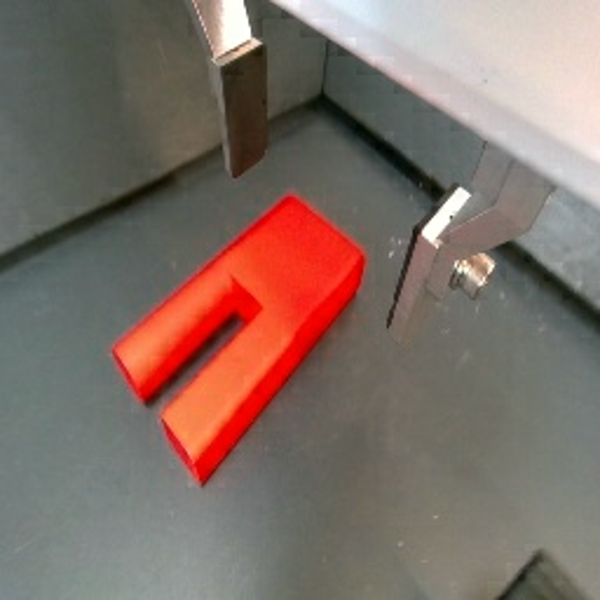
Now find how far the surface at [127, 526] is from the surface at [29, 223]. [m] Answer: They're about 0.12m apart.
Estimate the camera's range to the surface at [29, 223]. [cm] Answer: Its depth is about 17cm.
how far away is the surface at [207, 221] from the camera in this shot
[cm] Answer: Around 20cm.
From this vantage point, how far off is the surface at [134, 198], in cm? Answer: Depth: 21cm.
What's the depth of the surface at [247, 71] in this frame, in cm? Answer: Around 14cm.
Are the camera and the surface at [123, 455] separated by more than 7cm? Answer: yep
